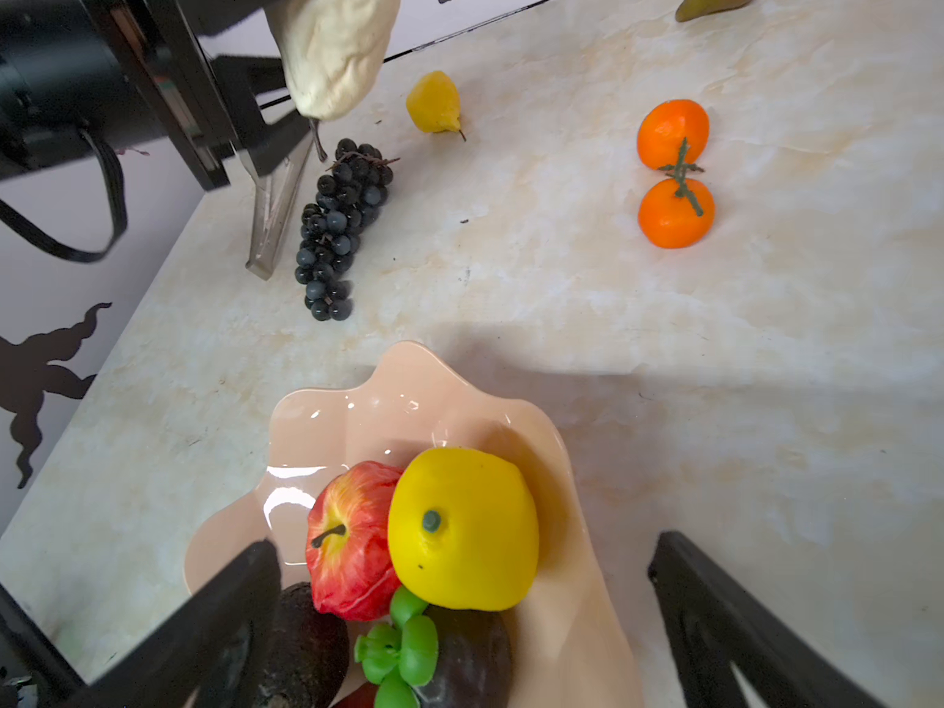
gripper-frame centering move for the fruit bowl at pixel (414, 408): Left by 0.029m, then down by 0.073m.
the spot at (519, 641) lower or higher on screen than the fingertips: Lower.
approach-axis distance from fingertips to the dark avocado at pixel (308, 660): 0.039m.
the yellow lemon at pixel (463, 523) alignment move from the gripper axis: Right by 0.001m, then down by 0.043m.
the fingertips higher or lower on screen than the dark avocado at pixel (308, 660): Higher.
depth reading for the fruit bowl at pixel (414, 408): 0.257m.
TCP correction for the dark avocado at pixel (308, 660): Left by 0.068m, then down by 0.121m.
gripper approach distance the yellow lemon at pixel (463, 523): 0.043m.
